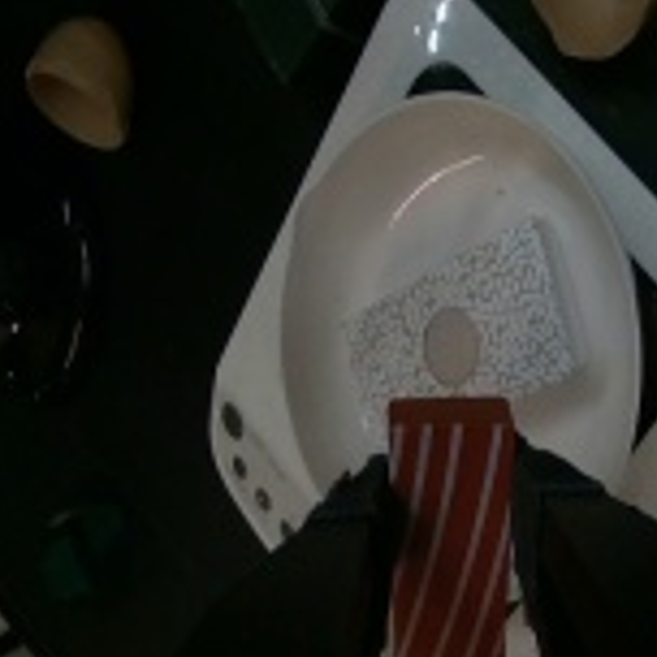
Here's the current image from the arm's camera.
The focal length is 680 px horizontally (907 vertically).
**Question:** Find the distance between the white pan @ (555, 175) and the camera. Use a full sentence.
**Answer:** The distance between the lens and the white pan @ (555, 175) is 18.7 cm.

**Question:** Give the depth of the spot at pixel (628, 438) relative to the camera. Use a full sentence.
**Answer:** Measured from the camera, the spot at pixel (628, 438) is 17.4 cm away.

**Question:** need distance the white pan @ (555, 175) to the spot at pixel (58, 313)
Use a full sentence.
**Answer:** The distance from the white pan @ (555, 175) to the spot at pixel (58, 313) is 26.0 cm.

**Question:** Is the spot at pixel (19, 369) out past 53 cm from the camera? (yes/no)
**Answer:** no

